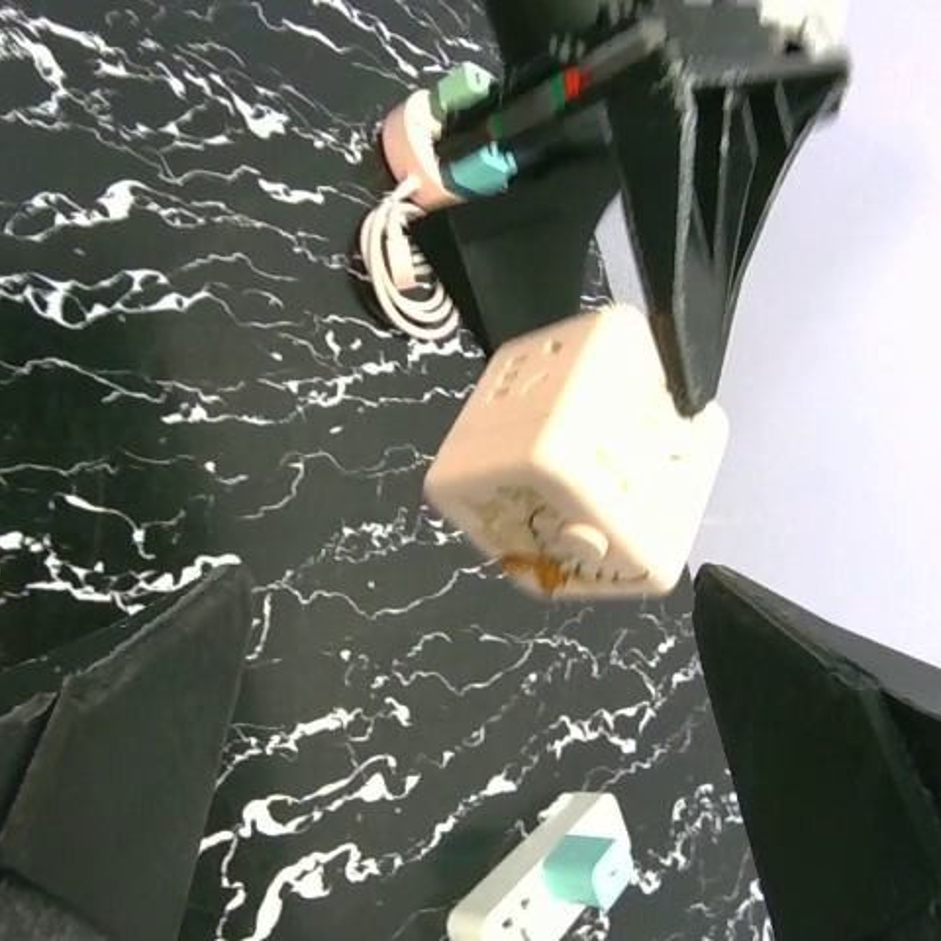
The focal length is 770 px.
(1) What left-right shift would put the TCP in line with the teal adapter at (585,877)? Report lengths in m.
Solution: About 0.068 metres to the right.
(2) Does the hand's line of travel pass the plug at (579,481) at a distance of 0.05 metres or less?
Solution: yes
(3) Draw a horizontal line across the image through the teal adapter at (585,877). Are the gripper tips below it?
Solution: No.
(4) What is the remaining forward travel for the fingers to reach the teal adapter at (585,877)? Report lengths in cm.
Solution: I'd say 3.4 centimetres.
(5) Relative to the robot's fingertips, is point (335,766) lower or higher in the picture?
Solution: In the picture, point (335,766) appears lower than the robot's fingertips.
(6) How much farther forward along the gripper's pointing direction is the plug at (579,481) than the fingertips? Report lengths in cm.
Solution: It's 3.3 centimetres.
